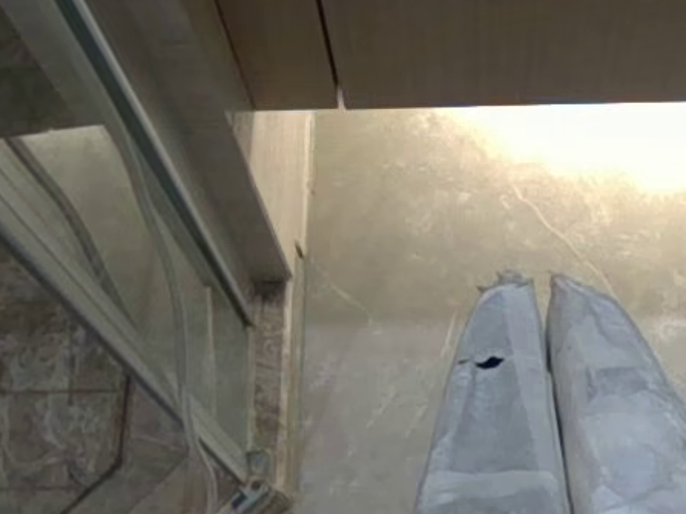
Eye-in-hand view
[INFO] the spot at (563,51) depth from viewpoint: 59.2 cm
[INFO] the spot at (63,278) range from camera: 39.3 cm
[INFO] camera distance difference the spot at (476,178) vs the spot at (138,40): 32.2 cm
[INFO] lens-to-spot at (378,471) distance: 73.5 cm
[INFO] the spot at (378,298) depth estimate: 80.4 cm
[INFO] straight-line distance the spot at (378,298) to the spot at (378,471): 14.6 cm
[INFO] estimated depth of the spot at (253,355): 75.3 cm
